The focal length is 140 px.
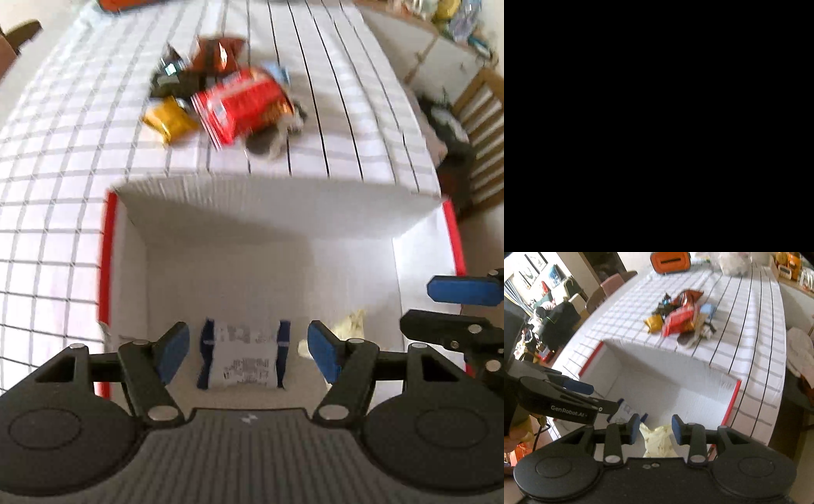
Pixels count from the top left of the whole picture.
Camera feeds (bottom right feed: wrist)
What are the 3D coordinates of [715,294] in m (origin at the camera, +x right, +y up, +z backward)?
(0.209, 0.318, -0.409)

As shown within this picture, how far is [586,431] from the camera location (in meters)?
0.08

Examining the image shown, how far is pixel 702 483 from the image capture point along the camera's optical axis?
4.2 centimetres

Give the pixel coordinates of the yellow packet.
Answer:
(659, 441)

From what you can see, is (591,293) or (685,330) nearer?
(685,330)

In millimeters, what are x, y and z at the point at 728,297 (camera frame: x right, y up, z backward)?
(247, 295, -386)

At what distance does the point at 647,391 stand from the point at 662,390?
1.30 inches

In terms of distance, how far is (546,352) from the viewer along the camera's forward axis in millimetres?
2031

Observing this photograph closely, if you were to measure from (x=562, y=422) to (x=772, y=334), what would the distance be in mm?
570

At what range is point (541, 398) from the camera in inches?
3.81

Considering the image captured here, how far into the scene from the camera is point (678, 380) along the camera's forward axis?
27.7 centimetres

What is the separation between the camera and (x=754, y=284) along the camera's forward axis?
0.39 m

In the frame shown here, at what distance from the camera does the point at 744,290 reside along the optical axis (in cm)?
38.4

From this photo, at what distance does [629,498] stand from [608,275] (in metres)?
3.87

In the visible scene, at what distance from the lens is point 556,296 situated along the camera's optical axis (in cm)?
156.8

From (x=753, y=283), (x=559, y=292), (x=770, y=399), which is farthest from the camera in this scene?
(x=559, y=292)

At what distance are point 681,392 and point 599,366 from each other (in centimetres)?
18.9

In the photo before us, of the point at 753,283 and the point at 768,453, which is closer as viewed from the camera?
the point at 768,453
